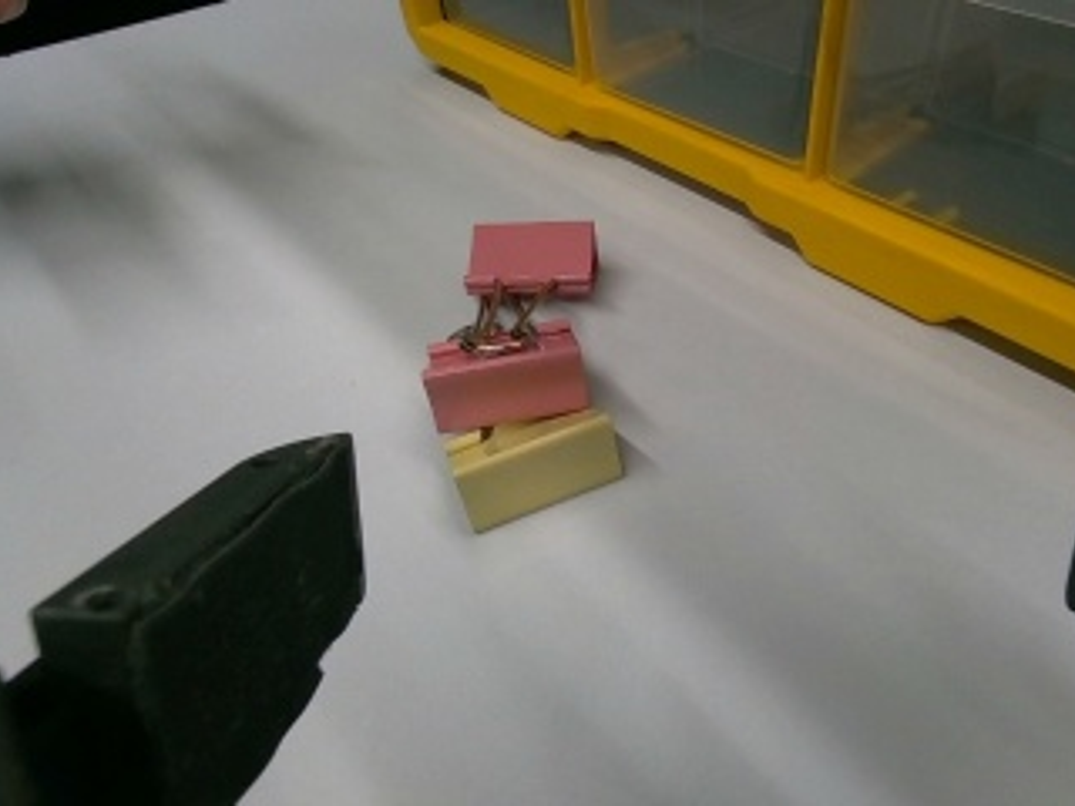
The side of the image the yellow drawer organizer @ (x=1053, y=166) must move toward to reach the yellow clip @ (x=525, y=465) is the left.
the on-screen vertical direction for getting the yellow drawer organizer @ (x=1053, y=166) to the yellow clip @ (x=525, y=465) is down
